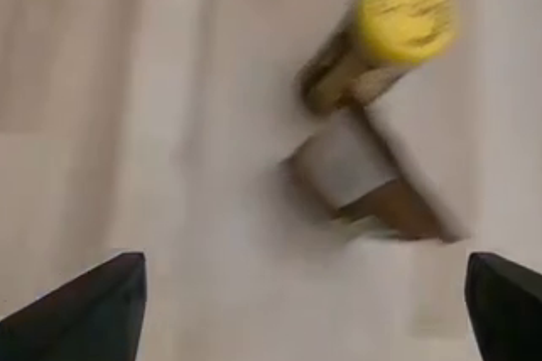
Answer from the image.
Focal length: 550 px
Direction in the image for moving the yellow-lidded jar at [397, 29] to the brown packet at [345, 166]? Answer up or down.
Down

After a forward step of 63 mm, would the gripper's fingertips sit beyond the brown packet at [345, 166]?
No

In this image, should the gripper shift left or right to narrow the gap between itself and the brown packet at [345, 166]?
Right

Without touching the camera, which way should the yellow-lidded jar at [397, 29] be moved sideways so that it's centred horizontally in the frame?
Left

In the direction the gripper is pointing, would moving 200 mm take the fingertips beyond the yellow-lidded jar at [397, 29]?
Yes

